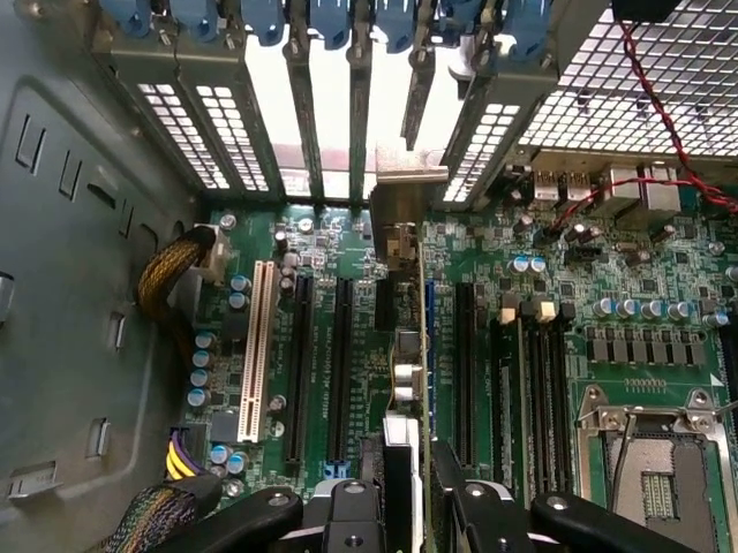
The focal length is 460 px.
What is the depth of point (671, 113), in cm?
19.4
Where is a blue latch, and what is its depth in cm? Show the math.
Position in the image: (196, 17)
Endpoints: (178, 20), (217, 20)
Size in pixels = 217 - 178 = 39 px
Actual size ≈ 1.1 cm
Depth = focal length × actual size / size in pixels = 460 × 1.1 / 39 = 13.0 cm
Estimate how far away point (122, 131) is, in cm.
16.6
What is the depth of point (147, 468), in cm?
19.5
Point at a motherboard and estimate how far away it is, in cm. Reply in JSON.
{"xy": [582, 346], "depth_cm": 23.5}
